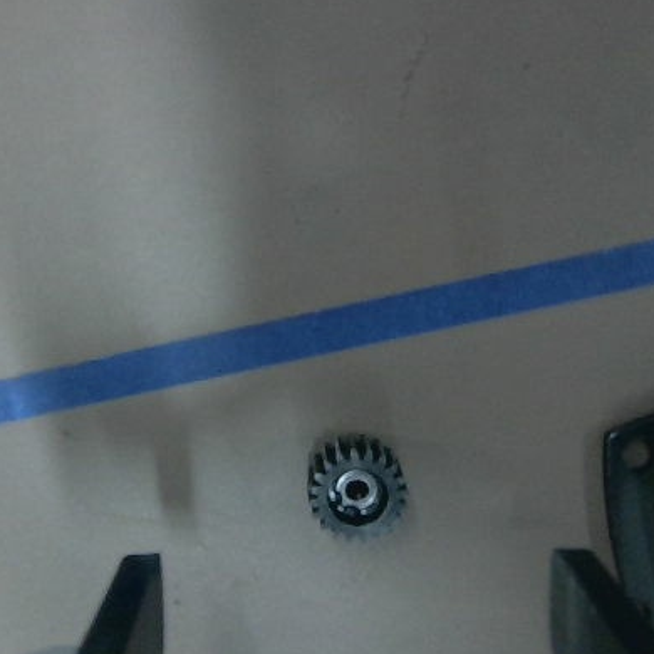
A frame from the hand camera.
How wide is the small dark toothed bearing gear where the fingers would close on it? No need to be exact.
approx. 2 centimeters
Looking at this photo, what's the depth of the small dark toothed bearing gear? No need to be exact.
approx. 17 centimeters
